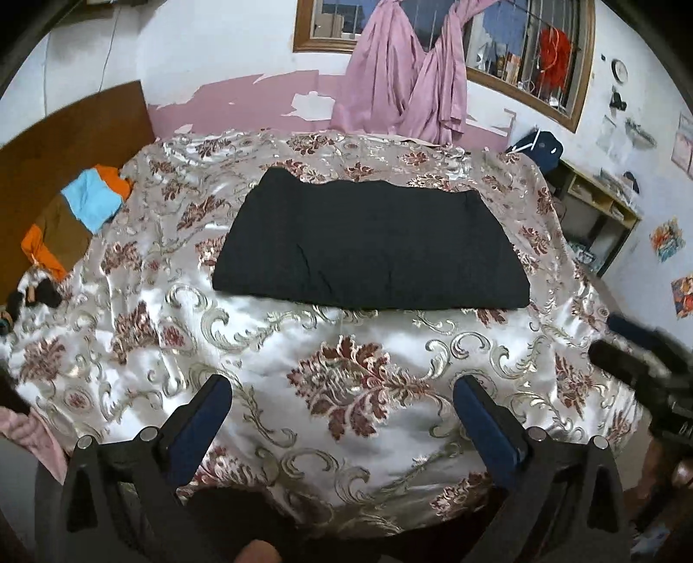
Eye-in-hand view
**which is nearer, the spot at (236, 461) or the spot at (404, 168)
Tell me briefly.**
Looks like the spot at (236, 461).

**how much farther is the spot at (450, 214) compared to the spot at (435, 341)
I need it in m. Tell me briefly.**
Estimated 0.061 metres.

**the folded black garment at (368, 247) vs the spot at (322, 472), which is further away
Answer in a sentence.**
That's the folded black garment at (368, 247).

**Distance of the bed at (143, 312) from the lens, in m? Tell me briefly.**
Approximately 0.413 metres.

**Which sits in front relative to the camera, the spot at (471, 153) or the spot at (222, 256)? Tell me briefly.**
Going with the spot at (222, 256).

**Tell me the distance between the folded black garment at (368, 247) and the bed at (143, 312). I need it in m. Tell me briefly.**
Around 0.439 metres.

